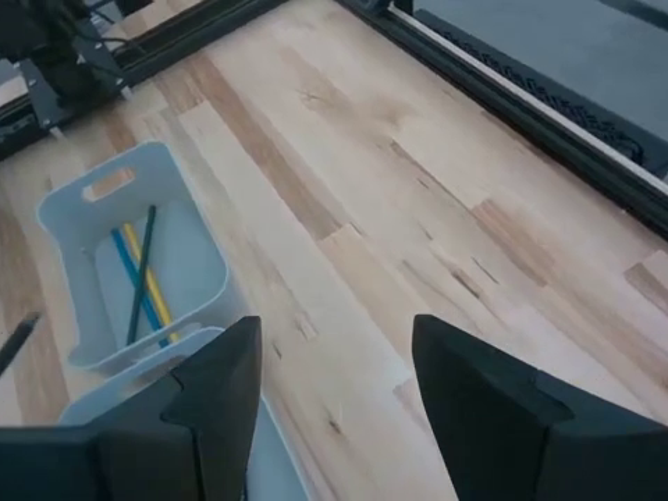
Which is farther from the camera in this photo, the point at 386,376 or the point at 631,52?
the point at 631,52

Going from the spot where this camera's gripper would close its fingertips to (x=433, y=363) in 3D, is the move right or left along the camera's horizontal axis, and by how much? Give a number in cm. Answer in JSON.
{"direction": "right", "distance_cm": 1.9}

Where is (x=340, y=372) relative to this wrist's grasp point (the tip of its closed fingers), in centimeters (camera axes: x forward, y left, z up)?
(25.0, -0.3, -7.8)

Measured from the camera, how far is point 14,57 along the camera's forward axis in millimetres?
484

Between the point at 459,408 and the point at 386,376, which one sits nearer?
the point at 459,408

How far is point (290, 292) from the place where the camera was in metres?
0.40

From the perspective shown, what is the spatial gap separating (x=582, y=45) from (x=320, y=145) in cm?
166.8

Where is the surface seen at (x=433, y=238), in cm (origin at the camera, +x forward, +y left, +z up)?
(40.9, -8.7, 1.1)

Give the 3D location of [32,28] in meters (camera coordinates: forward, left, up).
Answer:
(0.471, 0.337, 0.249)

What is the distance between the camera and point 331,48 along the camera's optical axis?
0.57 m

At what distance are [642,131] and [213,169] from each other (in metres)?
0.69

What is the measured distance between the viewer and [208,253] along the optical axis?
17.04 inches

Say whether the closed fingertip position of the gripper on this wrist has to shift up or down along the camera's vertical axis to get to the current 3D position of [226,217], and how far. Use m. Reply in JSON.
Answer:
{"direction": "up", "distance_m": 0.053}

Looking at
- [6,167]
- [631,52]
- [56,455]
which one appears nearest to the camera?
[56,455]

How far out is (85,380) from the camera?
383 millimetres

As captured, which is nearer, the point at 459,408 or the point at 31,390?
the point at 459,408

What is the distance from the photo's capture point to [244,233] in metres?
0.44

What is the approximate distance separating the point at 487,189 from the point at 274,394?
264 mm

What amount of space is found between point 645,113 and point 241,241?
5.225 feet

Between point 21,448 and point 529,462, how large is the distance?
62mm

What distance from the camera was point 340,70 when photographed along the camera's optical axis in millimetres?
544

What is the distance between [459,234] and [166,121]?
37.9 centimetres

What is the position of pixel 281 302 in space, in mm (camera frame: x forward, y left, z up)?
(397, 47, -46)

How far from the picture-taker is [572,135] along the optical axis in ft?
1.39

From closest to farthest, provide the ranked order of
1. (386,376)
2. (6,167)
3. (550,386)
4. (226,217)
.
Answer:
1. (550,386)
2. (386,376)
3. (226,217)
4. (6,167)

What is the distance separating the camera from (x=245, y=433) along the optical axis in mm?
84

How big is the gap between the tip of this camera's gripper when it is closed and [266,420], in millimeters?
266
